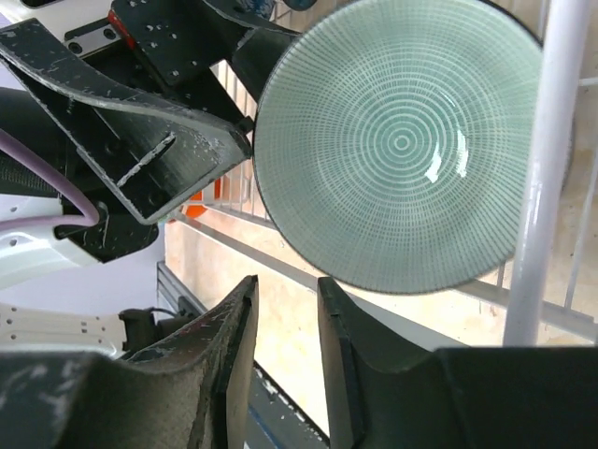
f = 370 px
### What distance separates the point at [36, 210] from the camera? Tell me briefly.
The point at [36, 210] sits 29.5cm from the camera.

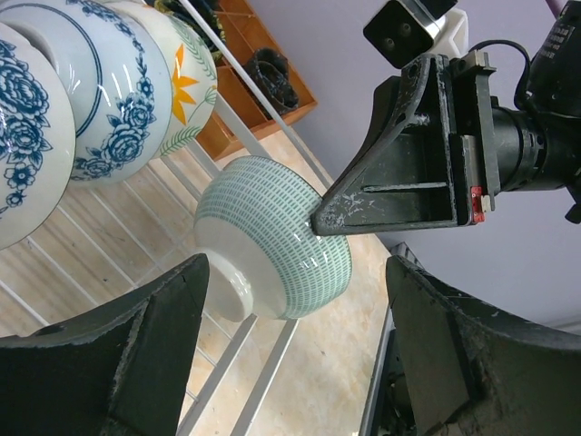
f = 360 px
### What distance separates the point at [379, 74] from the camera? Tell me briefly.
The point at [379, 74] sits 56.1cm from the camera.

